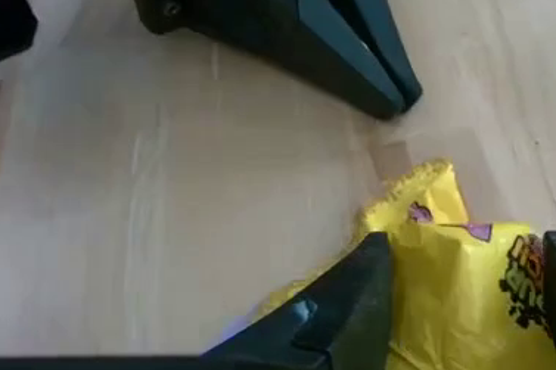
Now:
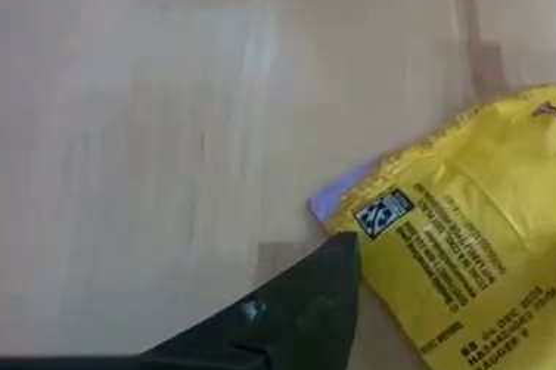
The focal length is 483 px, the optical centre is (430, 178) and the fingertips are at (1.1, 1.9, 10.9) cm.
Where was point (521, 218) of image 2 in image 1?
[423, 353]
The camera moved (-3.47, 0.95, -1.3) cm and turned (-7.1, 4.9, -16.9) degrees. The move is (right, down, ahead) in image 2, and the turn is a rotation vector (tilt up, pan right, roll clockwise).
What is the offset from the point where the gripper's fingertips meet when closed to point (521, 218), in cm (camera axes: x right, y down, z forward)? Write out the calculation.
Same point in image 1: (423, 353)
Lens distortion: small
Corrected for the turn = (423, 353) rotated by (7.1, -4.9, 16.9) degrees = (342, 275)
Disparity in x = 342 − 521 = -179 px
Pixels from centre = 342 − 430 = -88 px
Depth = (focal length × move right − pixels from centre × move ahead) ÷ disparity = (483 × (-3.47) − (-88) × (-1.3)) ÷ (-179) = (-1676.01 − 114.4) ÷ (-179) = -1790.41 ÷ (-179) = 10.0 cm
Right of the camera = (x − centre x) × depth ÷ focal length = (521 − 430) × 10.0 ÷ 483 = 1.9 cm
Down from the camera = (y − centre y) × depth ÷ focal length = (218 − 178) × 10.0 ÷ 483 = 0.8 cm
From the fingertips = (right, down, depth) − fingertips = (1.9, 0.8, 10.0) − (1.1, 1.9, 10.9) = (0.8, -1.1, -0.9) cm
Would closing now pinch that exact spot? maybe
